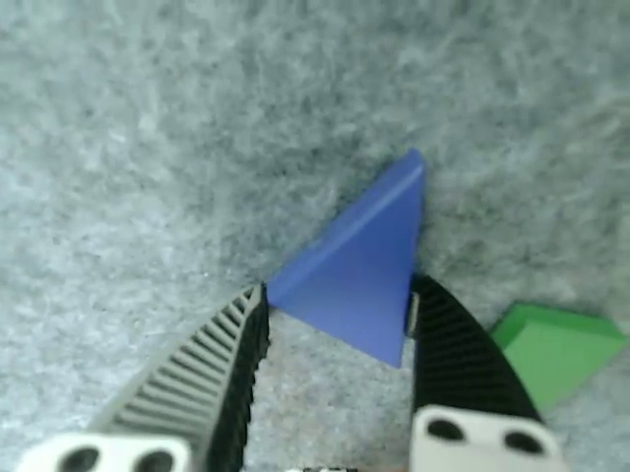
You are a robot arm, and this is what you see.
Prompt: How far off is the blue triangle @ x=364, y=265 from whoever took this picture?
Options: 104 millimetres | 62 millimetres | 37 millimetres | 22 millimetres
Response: 104 millimetres

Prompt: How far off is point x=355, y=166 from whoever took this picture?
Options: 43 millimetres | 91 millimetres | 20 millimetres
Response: 91 millimetres

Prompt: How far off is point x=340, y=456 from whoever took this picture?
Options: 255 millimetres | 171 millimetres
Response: 171 millimetres

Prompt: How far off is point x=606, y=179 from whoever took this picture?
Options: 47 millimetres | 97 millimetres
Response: 97 millimetres

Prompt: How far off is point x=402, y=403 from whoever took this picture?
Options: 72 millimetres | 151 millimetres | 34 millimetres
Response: 151 millimetres

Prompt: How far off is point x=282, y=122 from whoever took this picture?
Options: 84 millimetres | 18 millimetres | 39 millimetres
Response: 84 millimetres

